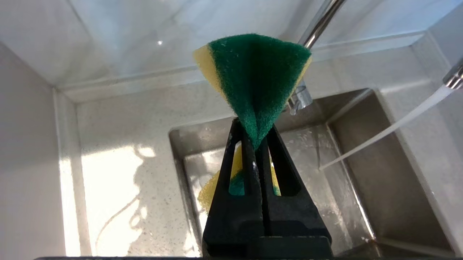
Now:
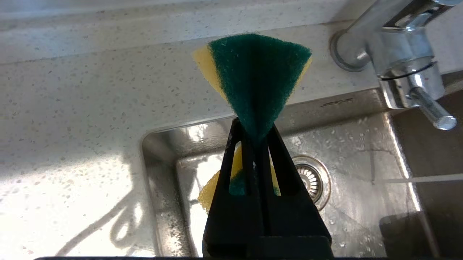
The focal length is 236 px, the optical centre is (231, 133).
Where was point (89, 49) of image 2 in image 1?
[141, 91]
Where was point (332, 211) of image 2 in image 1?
hidden
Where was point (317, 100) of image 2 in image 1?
hidden
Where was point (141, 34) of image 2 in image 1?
[166, 83]
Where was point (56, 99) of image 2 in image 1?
[126, 116]
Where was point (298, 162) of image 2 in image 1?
hidden
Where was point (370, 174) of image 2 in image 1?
[317, 164]
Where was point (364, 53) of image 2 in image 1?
hidden
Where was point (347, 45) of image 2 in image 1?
hidden
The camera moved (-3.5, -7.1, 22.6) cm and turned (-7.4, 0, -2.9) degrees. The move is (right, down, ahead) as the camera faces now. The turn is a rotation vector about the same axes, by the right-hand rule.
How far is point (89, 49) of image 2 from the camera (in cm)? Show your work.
In image 1: (141, 91)
Lens distortion: small
Without the rotation = (141, 91) rotated by (7.4, 0, 2.9) degrees = (141, 54)
Disparity in x = 141 - 89 = 52 px
Pixels from centre = 141 - 231 = -90 px
Depth = (focal length · move right - pixels from centre · move ahead) / disparity = (236 · (-3.5) - (-90) · 22.6) / 52 = (-826 - (-2034)) / 52 = 1208 / 52 = 23.2 cm
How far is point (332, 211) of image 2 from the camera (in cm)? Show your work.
In image 1: hidden, so can't triangulate
Depth by eye ≈ 47.3 cm
